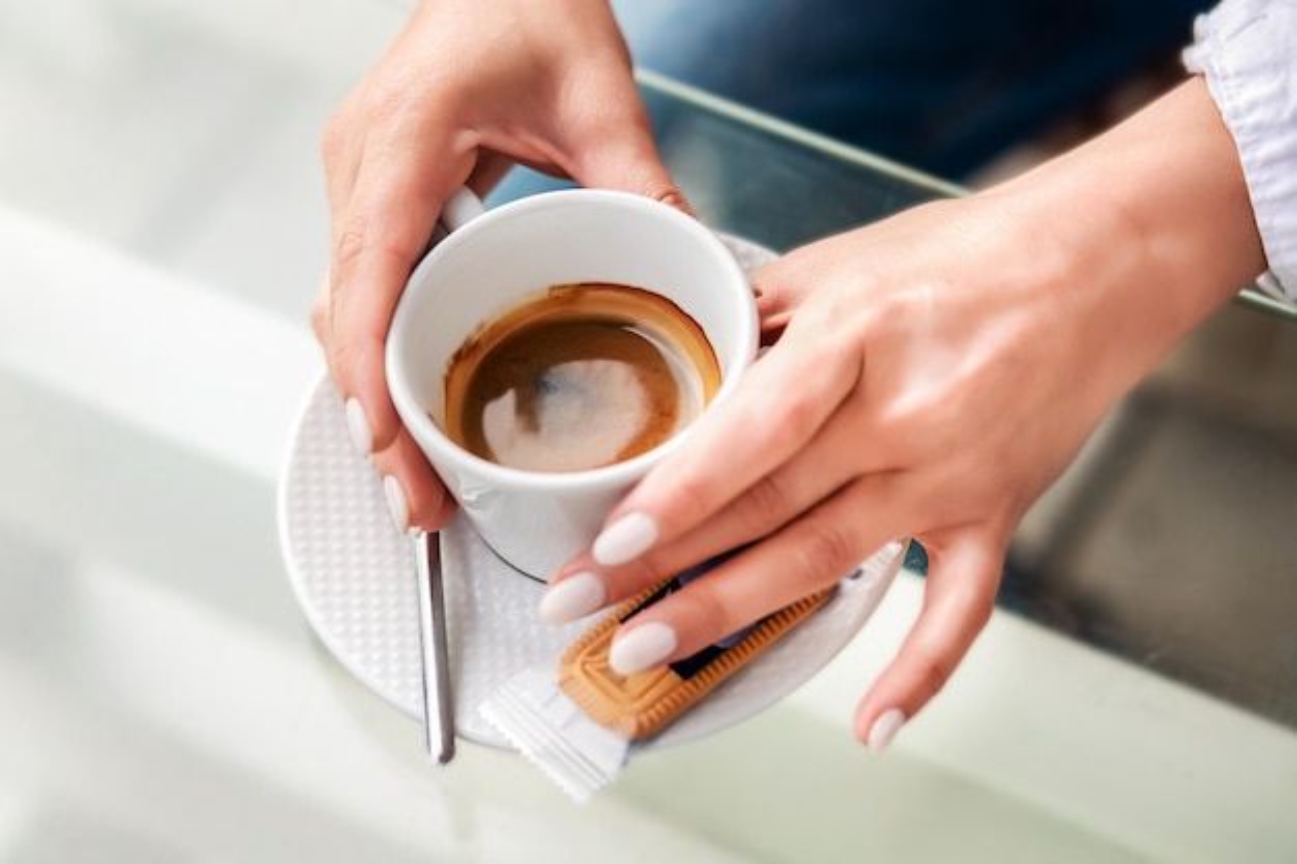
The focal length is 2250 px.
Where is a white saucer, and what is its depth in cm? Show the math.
Position in the image: (483, 593)
Endpoints: (284, 543), (825, 661)
Size in pixels = √((825 − 284)² + (661 − 543)²) = 554 px
Physical size ≈ 12.2 cm
Depth = focal length × physical size ÷ size in pixels = 2250 × 12.2 ÷ 554 = 49.5 cm
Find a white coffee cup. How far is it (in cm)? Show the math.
Position in the image: (519, 276)
Endpoints: (460, 504), (635, 197)
Size in pixels = √((635 − 460)² + (504 − 197)²) = 353 px
Physical size ≈ 7.5 cm
Depth = focal length × physical size ÷ size in pixels = 2250 × 7.5 ÷ 353 = 47.8 cm
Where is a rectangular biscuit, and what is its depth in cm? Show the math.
Position in the image: (670, 680)
Endpoints: (568, 697), (831, 595)
Size in pixels = √((831 − 568)² + (697 − 595)²) = 282 px
Physical size ≈ 5.9 cm
Depth = focal length × physical size ÷ size in pixels = 2250 × 5.9 ÷ 282 = 47.1 cm
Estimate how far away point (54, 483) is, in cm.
57.6
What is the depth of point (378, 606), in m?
0.50
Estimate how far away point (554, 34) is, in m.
0.53
